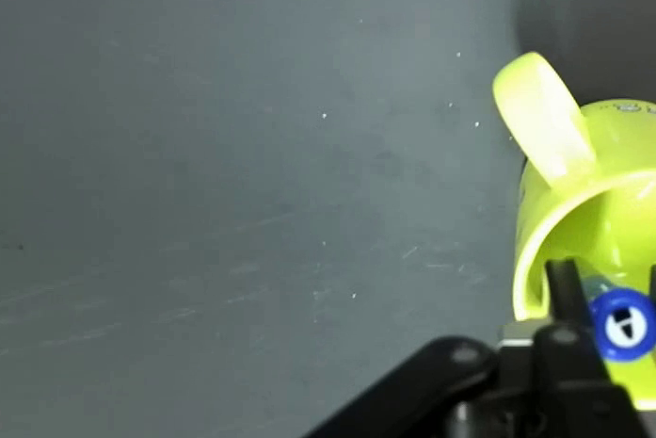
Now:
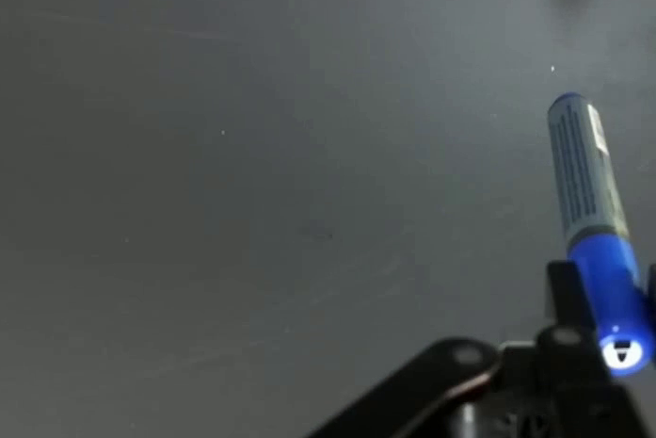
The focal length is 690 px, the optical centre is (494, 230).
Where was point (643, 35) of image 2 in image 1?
[429, 104]
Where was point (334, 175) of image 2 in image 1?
[35, 172]
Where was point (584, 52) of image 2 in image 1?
[362, 105]
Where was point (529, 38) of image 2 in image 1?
[302, 71]
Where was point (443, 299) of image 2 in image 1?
[145, 362]
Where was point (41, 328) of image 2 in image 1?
out of view
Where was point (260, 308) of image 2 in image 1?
out of view
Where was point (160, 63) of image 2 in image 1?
out of view
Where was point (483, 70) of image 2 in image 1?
[242, 93]
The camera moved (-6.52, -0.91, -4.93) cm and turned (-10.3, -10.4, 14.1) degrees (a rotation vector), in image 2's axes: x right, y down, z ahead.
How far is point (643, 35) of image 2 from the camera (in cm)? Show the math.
Same point in image 1: (429, 104)
Lens distortion: small
Corrected for the turn = (429, 104) rotated by (10.3, 10.4, -14.1) degrees = (508, -23)
Parallax in x = 508 - 643 = -135 px
Pixels from centre = 508 - 494 = 14 px
Depth = (focal length * move right - pixels from centre * move ahead) / parallax = (690 * (-6.52) - 14 * (-4.93)) / (-135) = (-4498.8 - (-69.02)) / (-135) = -4429.78 / (-135) = 32.8 cm
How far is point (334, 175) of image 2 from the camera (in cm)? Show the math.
Same point in image 1: (35, 172)
Lens distortion: small
Corrected for the turn = (35, 172) rotated by (10.3, 10.4, -14.1) degrees = (177, 148)
Parallax in x = 177 - 334 = -157 px
Pixels from centre = 177 - 494 = -317 px
Depth = (focal length * move right - pixels from centre * move ahead) / parallax = (690 * (-6.52) - (-317) * (-4.93)) / (-157) = (-4498.8 - 1562.81) / (-157) = -6061.61 / (-157) = 38.6 cm
